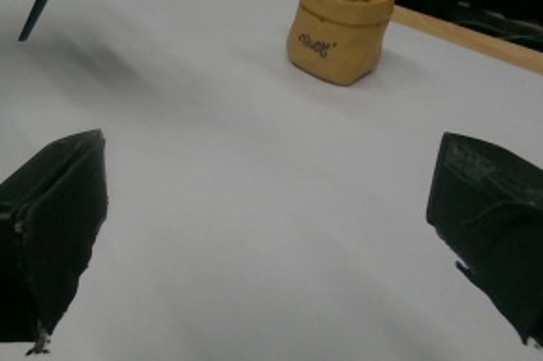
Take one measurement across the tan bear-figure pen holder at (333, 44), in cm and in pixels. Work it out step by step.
Actual size ≈ 7.6 cm
Edge pixels: (296, 13), (383, 37)
Size in pixels = √((383 − 296)² + (37 − 13)²) = 90 px
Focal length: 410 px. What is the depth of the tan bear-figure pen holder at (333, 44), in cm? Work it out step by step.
Distance from the camera = focal length × actual size / size in pixels = 410 × 7.6 / 90 = 34.6 cm
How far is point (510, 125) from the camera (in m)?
0.318
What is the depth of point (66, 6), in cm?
50.6
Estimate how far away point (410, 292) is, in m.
0.211
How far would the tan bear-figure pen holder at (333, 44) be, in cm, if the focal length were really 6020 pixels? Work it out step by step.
Distance from the camera = focal length × actual size / size in pixels = 6020 × 7.6 / 90 = 508.4 cm
